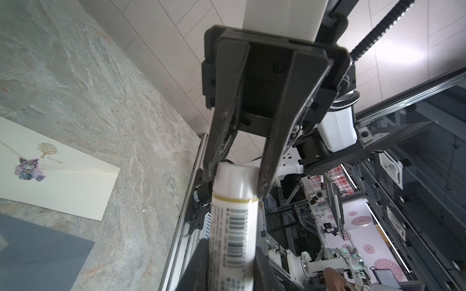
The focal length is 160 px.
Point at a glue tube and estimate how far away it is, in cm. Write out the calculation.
Pixel: (235, 201)
Edge pixels: (211, 226), (256, 229)
Size in the image = √((256 - 211)² + (229 - 226)²) = 45 px
Physical size ≈ 2.3 cm
Distance from the camera = focal length × physical size / size in the image = 160 × 2.3 / 45 = 8.2 cm
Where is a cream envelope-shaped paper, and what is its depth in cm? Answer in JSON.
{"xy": [65, 182], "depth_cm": 28.3}
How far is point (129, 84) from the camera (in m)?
0.499
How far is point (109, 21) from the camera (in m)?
0.538
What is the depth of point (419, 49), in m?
0.529
